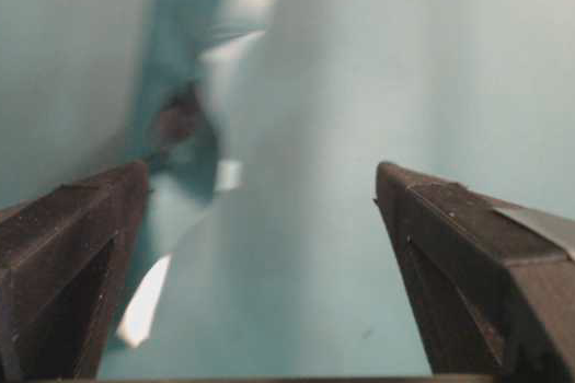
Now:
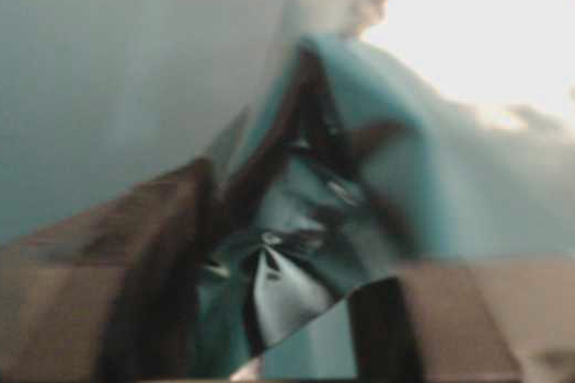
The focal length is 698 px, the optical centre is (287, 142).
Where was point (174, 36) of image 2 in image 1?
[108, 41]
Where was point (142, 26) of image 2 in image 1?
[83, 32]
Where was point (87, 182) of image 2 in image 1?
[36, 141]
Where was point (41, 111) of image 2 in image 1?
[2, 89]
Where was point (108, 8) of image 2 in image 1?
[57, 18]
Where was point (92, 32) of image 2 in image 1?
[44, 34]
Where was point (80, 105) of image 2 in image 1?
[33, 87]
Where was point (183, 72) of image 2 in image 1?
[114, 67]
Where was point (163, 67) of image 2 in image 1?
[99, 62]
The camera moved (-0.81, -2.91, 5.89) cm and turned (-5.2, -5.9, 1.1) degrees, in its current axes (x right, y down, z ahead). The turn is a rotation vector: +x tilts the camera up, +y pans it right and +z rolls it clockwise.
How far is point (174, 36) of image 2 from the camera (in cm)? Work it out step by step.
Match in image 1: (108, 41)
Lens distortion: small
With the camera's turn undone = (108, 41) rotated by (5.2, 5.9, -1.1) degrees = (178, -19)
Parallax in y = -19 - 36 = -55 px
Pixels from centre = -19 - 142 = -161 px
Depth = (focal length * move down - pixels from centre * move ahead) / parallax = (698 * (-2.91) - (-161) * 5.89) / (-55) = (-2031.18 - (-948.29)) / (-55) = -1082.89 / (-55) = 19.7 cm
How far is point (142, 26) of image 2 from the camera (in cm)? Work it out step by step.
Match in image 1: (83, 32)
Lens distortion: small
With the camera's turn undone = (83, 32) rotated by (5.2, 5.9, -1.1) degrees = (153, -27)
Parallax in y = -27 - 26 = -53 px
Pixels from centre = -27 - 142 = -169 px
Depth = (focal length * move down - pixels from centre * move ahead) / parallax = (698 * (-2.91) - (-169) * 5.89) / (-53) = (-2031.18 - (-995.41)) / (-53) = -1035.77 / (-53) = 19.5 cm
